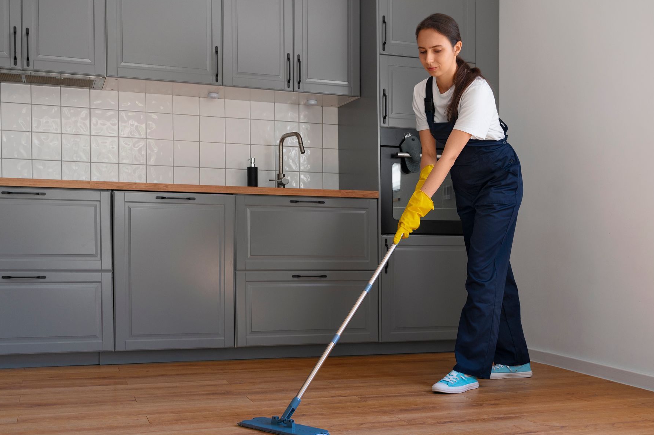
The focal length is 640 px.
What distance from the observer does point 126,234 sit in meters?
2.84

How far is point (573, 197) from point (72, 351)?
2.32 m

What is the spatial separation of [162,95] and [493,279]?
6.86 feet

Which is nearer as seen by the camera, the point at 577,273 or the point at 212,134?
the point at 577,273

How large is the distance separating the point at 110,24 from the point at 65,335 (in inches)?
59.6

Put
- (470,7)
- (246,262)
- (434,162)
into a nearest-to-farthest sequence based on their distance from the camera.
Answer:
(434,162), (246,262), (470,7)

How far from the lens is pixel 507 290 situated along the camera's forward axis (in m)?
2.61

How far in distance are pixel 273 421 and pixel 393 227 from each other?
1.70m

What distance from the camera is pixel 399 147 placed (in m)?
3.34

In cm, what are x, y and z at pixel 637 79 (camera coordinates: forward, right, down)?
(252, 122, -54)

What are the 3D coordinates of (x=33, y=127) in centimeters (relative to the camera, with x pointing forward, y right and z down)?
(326, -151, -47)

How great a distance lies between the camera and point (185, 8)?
324 cm

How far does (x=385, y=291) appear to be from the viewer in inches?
127

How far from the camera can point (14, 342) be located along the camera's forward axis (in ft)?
8.79

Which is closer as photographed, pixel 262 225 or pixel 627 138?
pixel 627 138

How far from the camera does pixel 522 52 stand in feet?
11.0

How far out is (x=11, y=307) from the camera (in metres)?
2.68

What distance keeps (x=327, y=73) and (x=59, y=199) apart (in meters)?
1.54

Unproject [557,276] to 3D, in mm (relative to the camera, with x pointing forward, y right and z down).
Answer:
(2975, 1074, 277)

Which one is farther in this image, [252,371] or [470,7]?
[470,7]

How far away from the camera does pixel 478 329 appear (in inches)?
92.3

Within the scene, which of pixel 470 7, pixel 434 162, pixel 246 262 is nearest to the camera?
pixel 434 162

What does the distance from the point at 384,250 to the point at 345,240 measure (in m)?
0.21
